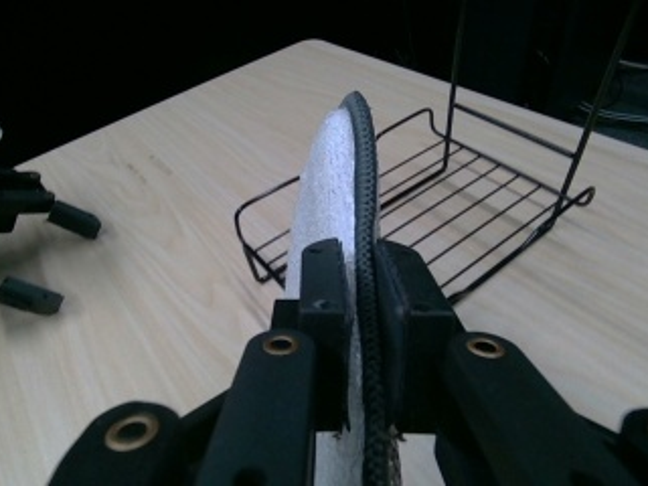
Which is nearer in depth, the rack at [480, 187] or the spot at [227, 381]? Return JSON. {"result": "spot at [227, 381]"}
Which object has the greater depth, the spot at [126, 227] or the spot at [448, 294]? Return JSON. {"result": "spot at [126, 227]"}
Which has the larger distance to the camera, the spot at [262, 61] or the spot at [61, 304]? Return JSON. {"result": "spot at [262, 61]"}
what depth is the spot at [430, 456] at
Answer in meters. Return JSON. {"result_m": 0.228}
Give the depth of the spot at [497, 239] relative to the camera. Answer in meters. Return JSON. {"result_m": 0.327}
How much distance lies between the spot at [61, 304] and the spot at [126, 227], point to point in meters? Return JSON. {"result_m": 0.087}
